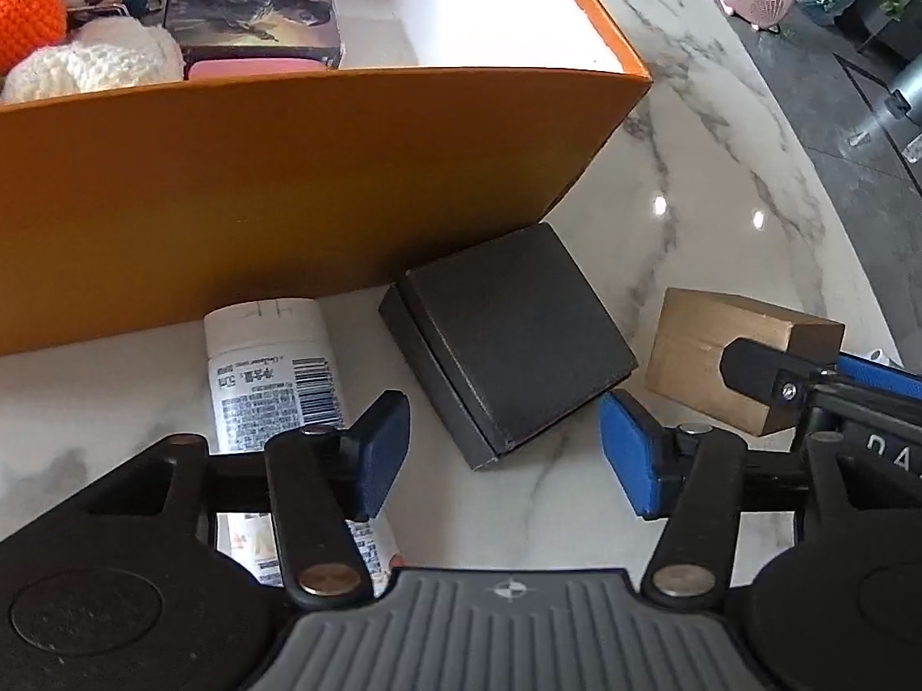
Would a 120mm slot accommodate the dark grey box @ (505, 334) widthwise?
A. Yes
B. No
A
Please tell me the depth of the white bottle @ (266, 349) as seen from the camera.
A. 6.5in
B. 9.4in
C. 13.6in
A
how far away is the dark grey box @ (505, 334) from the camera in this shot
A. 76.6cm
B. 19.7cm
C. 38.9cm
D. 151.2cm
B
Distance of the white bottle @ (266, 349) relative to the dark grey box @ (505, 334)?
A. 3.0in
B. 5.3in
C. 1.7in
A
